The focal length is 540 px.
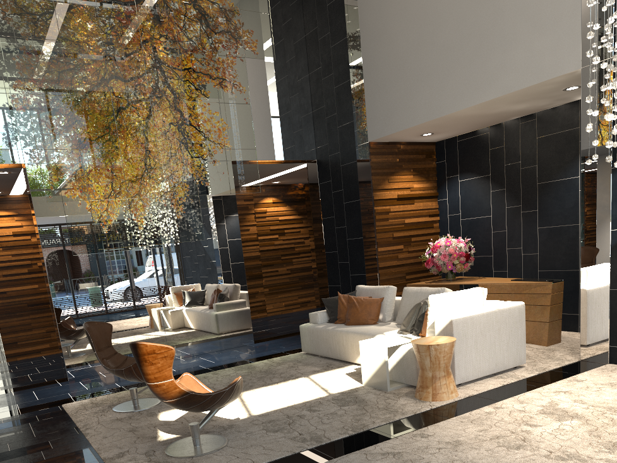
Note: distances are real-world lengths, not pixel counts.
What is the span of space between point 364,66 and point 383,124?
0.88 m

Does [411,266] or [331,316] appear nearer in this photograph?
[331,316]

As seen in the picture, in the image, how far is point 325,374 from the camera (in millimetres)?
5957

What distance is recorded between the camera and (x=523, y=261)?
7614mm

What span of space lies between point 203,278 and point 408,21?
4321mm

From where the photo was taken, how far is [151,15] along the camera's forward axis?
7244 millimetres

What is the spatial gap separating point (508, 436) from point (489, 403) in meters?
0.79

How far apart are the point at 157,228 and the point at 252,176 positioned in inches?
60.0

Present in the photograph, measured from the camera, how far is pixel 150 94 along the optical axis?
7.14m

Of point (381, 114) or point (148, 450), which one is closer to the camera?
point (148, 450)

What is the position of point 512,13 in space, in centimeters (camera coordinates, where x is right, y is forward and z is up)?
(208, 623, 215)

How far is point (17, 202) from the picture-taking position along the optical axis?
9675mm

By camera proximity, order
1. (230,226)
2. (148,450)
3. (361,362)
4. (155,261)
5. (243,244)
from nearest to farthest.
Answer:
(148,450), (361,362), (155,261), (230,226), (243,244)

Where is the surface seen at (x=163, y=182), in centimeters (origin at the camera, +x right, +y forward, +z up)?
(-181, 711, 58)

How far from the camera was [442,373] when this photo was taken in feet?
15.2

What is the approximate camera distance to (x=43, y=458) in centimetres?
408

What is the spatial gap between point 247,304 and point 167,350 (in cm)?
491

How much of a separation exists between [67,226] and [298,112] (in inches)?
158

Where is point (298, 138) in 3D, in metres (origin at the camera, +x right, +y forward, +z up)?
(-0.16, 9.29, 1.44)

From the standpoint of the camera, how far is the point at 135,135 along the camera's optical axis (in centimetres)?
699

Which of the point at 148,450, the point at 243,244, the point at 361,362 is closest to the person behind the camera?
the point at 148,450

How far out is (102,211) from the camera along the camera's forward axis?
6683mm

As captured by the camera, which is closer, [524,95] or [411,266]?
[524,95]
